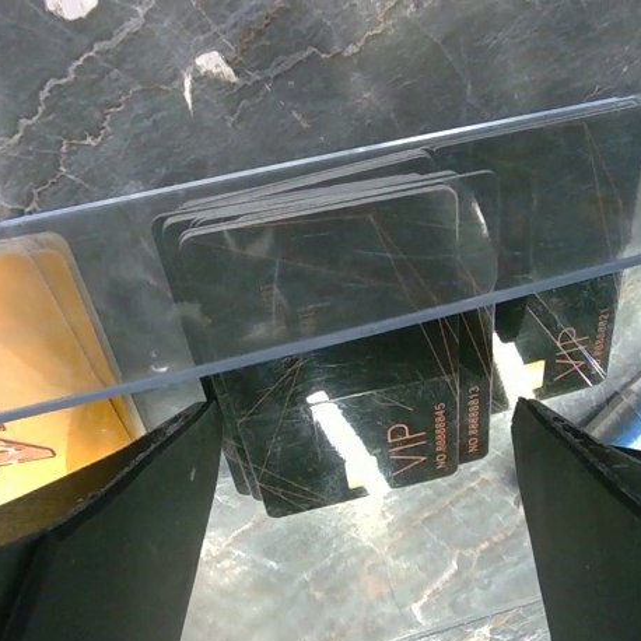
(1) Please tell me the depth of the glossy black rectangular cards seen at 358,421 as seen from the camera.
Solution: Looks like 14.8 cm.
